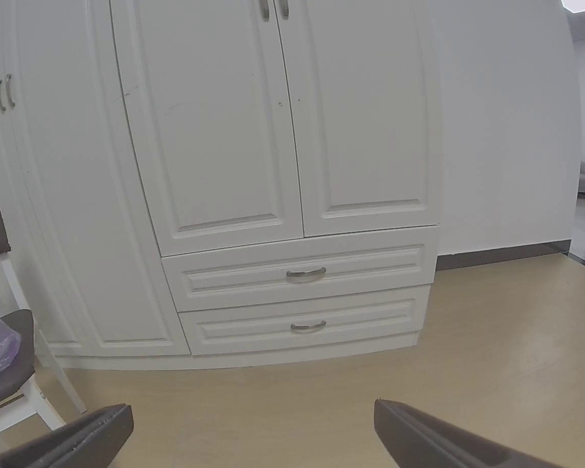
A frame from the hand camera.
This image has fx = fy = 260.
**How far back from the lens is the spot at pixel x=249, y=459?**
~50.2 cm

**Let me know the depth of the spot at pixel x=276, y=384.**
~75.0 cm

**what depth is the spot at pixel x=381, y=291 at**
~77.2 cm

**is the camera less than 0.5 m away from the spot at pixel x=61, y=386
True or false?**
False

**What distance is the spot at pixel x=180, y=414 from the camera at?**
~62.5 cm

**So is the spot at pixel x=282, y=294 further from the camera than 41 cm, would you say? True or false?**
True

